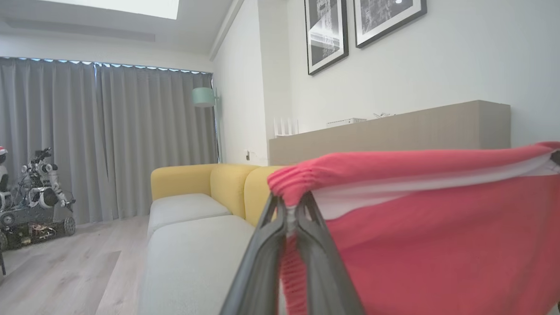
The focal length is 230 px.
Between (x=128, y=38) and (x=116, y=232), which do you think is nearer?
(x=116, y=232)

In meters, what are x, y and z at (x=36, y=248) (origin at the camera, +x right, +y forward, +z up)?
(-2.334, 2.108, -0.867)

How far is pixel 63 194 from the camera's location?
2.57 metres

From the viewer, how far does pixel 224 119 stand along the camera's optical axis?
3.27 metres

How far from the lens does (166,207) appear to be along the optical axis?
2005 millimetres

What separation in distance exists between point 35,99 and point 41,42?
0.71 metres

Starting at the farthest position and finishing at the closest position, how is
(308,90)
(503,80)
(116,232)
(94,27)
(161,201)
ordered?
(94,27), (116,232), (161,201), (308,90), (503,80)

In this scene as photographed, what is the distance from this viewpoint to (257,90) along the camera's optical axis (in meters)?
2.15

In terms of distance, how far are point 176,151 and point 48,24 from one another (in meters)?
2.07

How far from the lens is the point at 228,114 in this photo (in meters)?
3.04

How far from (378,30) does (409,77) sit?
32.4cm

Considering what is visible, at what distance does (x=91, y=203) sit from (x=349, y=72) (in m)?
3.49

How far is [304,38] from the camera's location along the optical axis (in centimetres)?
193.6

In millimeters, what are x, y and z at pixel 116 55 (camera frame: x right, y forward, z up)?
(-2230, 3229, 1400)

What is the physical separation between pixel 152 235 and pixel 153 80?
9.331 ft

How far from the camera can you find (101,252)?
195.2 centimetres

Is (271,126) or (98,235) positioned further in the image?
(98,235)

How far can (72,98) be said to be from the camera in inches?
117.71

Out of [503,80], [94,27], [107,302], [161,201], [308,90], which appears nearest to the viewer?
[503,80]

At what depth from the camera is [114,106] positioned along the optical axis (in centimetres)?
320.6

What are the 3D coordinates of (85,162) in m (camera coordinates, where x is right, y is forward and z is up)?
(-2.524, 3.002, -0.066)

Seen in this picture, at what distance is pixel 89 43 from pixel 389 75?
3.76 m

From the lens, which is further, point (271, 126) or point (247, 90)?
point (247, 90)
